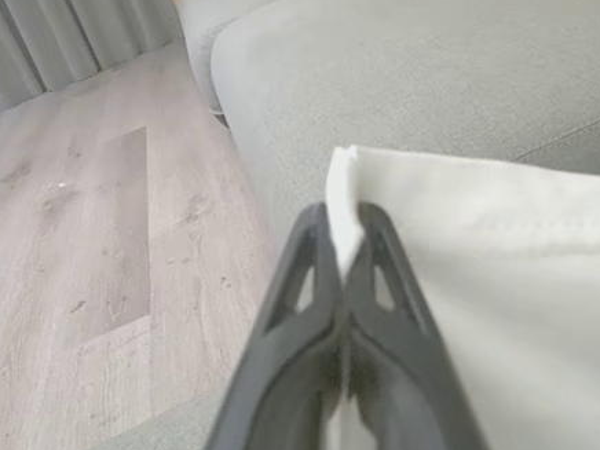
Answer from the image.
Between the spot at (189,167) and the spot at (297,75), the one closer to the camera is the spot at (297,75).
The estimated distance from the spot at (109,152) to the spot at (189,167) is 0.5 m.
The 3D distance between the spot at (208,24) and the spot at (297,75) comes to 0.9 m.
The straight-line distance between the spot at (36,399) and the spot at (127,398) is 0.2 m.
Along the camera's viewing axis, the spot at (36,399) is 1.1 m out.
